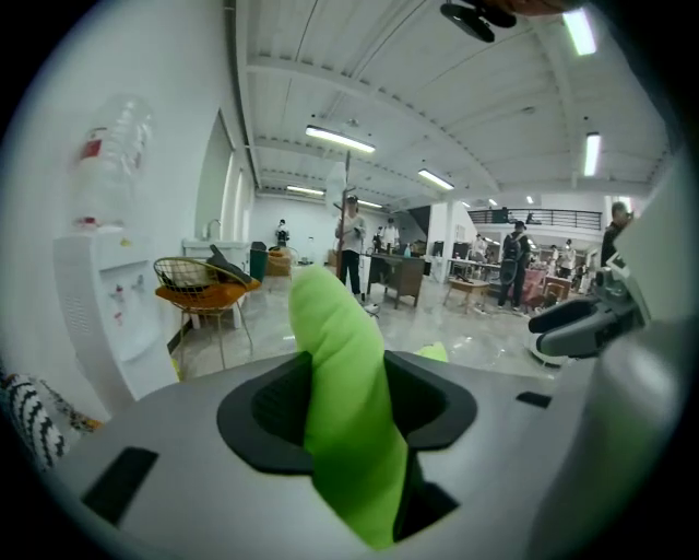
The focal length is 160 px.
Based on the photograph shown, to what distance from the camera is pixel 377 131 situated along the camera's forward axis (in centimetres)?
239.3

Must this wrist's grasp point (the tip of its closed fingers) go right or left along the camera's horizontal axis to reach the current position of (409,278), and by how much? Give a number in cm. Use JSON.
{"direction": "right", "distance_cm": 88.6}

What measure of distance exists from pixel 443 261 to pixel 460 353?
411.3 cm

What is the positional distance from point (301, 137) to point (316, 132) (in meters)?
0.880

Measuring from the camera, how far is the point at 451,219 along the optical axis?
4.592 metres

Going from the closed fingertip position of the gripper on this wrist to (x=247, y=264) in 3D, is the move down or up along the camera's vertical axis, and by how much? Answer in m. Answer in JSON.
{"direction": "up", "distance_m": 0.164}

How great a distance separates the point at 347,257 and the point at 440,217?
4683 mm

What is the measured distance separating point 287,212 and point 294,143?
2.550 metres

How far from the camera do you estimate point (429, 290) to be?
3.706m

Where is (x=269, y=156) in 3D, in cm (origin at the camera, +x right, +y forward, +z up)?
(-193.8, 334.6, 284.6)

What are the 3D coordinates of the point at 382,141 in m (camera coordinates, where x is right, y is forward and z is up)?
(0.676, 2.680, 2.547)

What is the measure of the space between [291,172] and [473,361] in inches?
224.17

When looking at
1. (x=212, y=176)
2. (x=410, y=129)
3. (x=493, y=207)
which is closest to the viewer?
(x=212, y=176)

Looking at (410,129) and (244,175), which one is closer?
(410,129)

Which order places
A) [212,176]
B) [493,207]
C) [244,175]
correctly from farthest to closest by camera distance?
1. [493,207]
2. [244,175]
3. [212,176]

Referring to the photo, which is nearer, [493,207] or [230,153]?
[230,153]

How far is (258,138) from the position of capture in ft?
8.309

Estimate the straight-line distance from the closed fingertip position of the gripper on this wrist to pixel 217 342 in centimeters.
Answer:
151.5

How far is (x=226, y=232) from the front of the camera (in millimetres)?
2654

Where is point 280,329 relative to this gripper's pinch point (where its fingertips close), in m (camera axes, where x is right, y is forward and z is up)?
(-0.657, 1.354, -0.494)

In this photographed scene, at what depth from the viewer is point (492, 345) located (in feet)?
4.331

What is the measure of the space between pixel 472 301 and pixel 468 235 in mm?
3243

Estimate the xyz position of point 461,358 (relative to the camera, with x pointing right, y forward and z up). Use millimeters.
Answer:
(972, 1159, -736)

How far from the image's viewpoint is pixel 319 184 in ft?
16.213

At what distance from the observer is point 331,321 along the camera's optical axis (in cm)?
9.9

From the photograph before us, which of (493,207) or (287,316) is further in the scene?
(493,207)

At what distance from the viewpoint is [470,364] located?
3.490 feet
